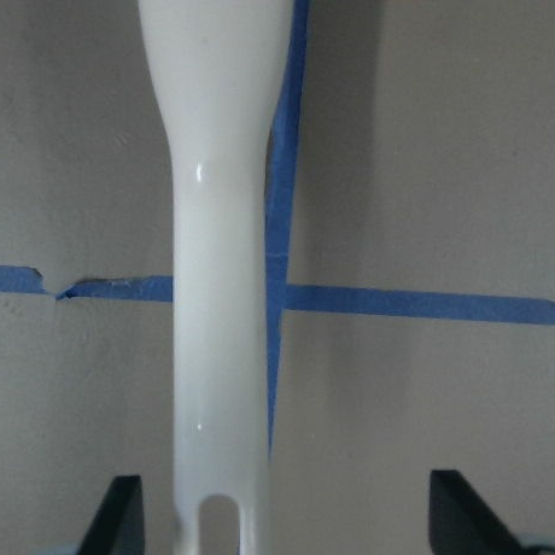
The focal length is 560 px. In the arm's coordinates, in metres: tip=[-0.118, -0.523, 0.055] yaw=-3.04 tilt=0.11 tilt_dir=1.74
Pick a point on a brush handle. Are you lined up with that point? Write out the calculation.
Brush handle: at (216, 51)
Going straight down, the gripper lands at: (271, 407)
Error right in the image ≈ -0.014 m
Error up in the image ≈ 0.119 m
Image right, in the arm's axes = (cos(yaw), sin(yaw)) = (cos(-3.04), sin(-3.04)) = (-0.995, -0.101)
Image up, in the arm's axes = (-sin(yaw), cos(yaw)) = (0.101, -0.995)
Move = error right × image right + error up × image up = -0.014 × (-0.995, -0.101) + 0.119 × (0.101, -0.995) = (0.026, -0.117) m
New position = tip + move = (-0.118, -0.523) + (0.026, -0.117) = (-0.092, -0.640) m
Length of the move = √(0.026² + (-0.117)²) = 0.120 m
Lined up (within 0.02 m)? 0.120 ≥ 0.02, so no
